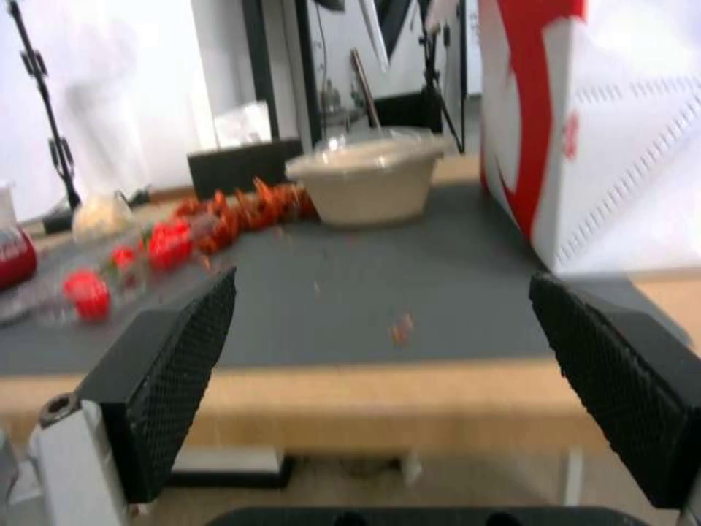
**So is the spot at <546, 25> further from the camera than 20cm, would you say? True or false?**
true

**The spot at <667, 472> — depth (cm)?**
7.1cm

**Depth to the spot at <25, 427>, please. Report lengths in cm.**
24.0cm

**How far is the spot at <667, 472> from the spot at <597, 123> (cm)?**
21.6cm

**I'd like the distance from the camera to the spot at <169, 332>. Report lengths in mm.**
86mm

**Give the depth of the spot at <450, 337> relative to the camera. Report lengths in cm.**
22.8cm

